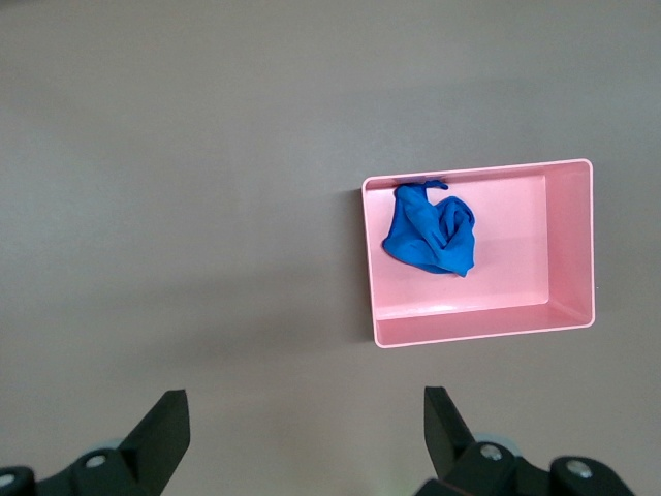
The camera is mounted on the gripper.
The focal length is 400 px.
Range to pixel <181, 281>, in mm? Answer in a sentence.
Pixel <181, 281> has a depth from the camera of 650 mm.
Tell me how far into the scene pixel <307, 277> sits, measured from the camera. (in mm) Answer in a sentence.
The distance between the camera and pixel <307, 277> comes out to 655 mm.
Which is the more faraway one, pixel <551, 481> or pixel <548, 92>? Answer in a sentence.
Of the pair pixel <551, 481> and pixel <548, 92>, the one farther out is pixel <548, 92>.
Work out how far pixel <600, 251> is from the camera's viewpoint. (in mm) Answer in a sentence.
Looking through the camera, pixel <600, 251> is about 662 mm away.
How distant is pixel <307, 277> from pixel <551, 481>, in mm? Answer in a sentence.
The distance separating pixel <551, 481> and pixel <307, 277> is roughly 565 mm.
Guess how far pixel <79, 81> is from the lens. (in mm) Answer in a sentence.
Pixel <79, 81> lies at roughly 610 mm from the camera.
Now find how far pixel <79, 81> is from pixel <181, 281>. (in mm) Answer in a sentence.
The actual distance between pixel <181, 281> and pixel <79, 81> is close to 346 mm.
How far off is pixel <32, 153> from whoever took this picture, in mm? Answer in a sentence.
Pixel <32, 153> is at a depth of 621 mm.
